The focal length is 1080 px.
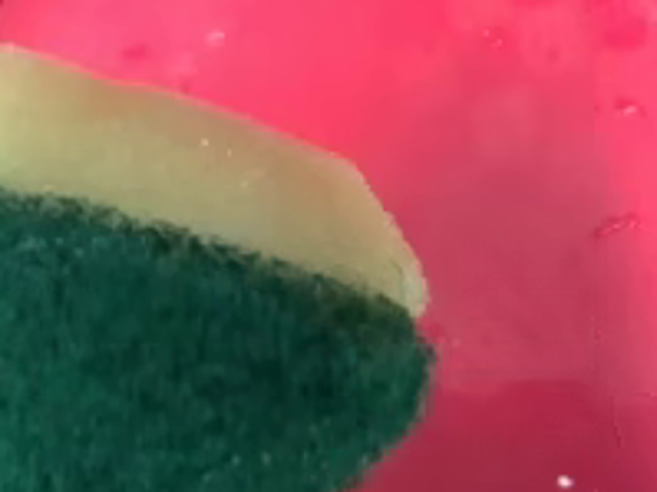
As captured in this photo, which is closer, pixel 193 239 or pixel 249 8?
pixel 193 239

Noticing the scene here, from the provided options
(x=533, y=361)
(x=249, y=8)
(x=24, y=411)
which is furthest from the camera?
(x=533, y=361)

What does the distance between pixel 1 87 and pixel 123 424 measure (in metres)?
0.027

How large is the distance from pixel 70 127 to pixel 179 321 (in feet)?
0.055

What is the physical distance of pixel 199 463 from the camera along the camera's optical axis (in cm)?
7.8

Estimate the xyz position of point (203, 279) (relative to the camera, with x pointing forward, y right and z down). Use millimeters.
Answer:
(74, -9, 2)

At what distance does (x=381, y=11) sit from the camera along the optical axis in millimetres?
202

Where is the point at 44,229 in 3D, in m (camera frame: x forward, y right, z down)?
(0.071, -0.019, -0.001)

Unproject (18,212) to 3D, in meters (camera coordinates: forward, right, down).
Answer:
(0.071, -0.021, -0.002)

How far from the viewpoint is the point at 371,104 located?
206mm

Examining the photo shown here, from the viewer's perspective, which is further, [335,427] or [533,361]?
[533,361]

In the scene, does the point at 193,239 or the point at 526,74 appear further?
the point at 526,74

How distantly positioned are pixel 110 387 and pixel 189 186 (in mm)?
16

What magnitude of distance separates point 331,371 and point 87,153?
0.077ft

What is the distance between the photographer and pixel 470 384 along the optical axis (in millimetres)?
227

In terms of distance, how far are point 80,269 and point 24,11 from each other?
12.6 centimetres

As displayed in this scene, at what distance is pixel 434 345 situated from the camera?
0.731 ft

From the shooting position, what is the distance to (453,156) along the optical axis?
0.213 meters

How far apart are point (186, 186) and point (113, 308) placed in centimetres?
1.1

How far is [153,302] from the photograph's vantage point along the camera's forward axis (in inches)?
2.87

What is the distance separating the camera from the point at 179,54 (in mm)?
193

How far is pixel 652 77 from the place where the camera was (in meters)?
0.220

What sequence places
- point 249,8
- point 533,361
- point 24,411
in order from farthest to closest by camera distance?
point 533,361 > point 249,8 > point 24,411
